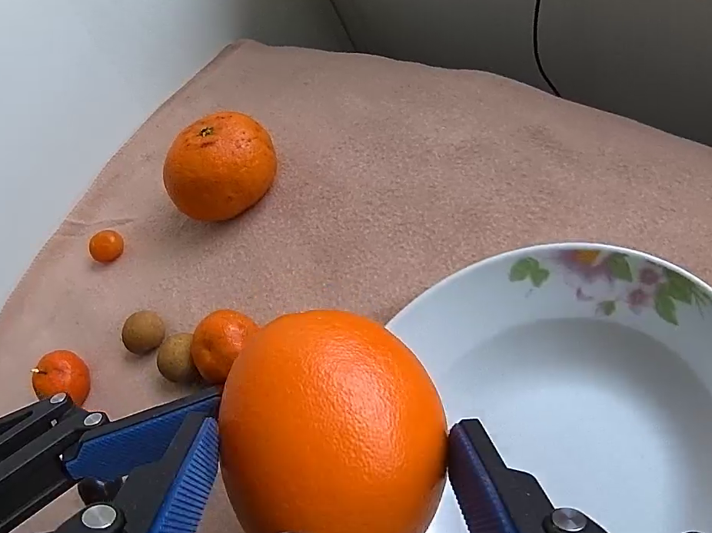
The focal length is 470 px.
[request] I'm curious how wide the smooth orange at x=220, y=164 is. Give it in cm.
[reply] approximately 7.1 cm
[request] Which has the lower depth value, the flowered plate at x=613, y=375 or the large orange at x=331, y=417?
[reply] the large orange
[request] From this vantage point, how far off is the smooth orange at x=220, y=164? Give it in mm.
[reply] approximately 259 mm
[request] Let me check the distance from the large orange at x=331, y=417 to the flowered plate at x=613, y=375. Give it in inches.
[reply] approximately 4.7 in
